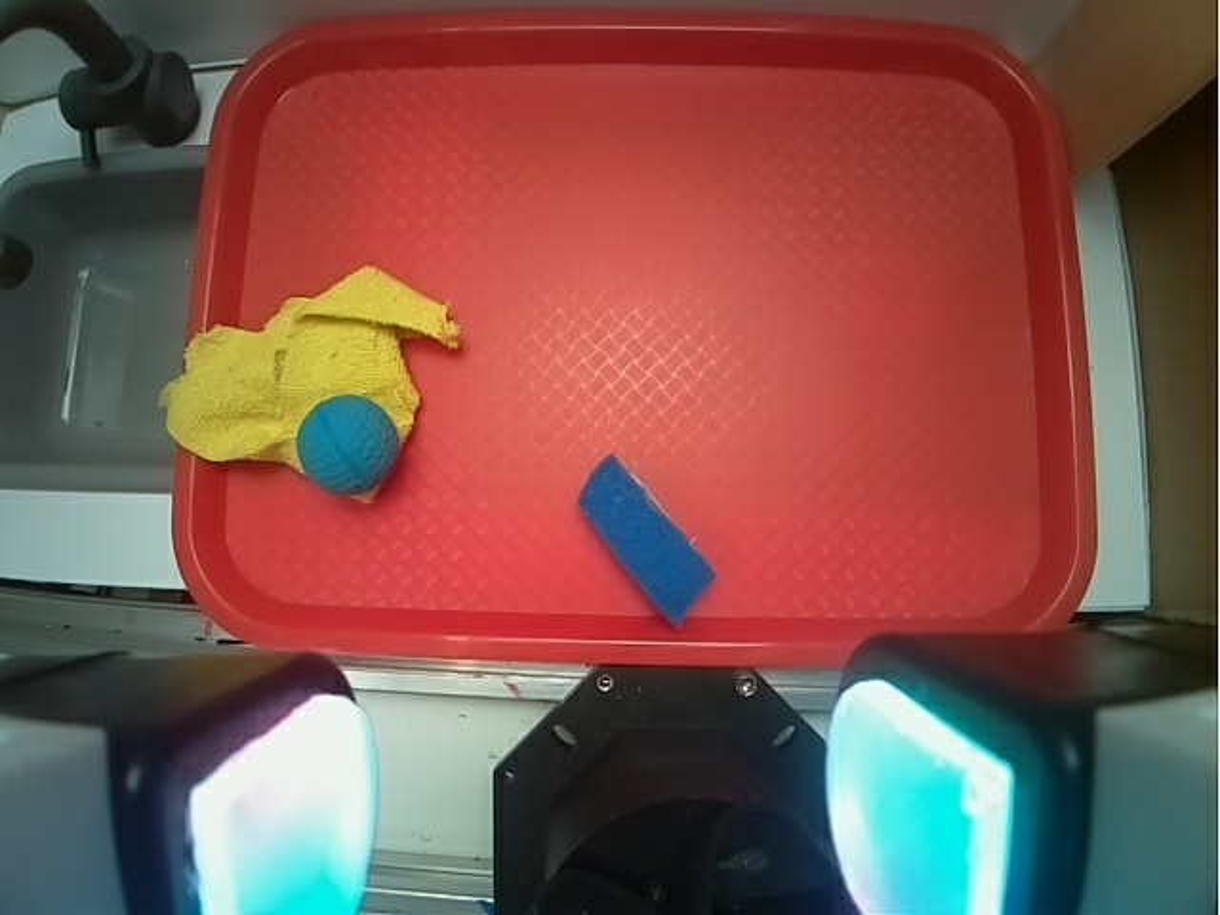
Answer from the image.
Question: If the photo is rotated 180 degrees, on which side of the blue-and-white sponge does the blue ball appear, left or right?
Answer: right

Question: For the slowest grab of the grey sink at (86, 326), should the gripper parked at the left or right edge of the picture be used?
Answer: right

Question: Were the blue-and-white sponge and the blue ball swapped, would the camera then see the blue ball to the right or left of the blue-and-white sponge?
Answer: right

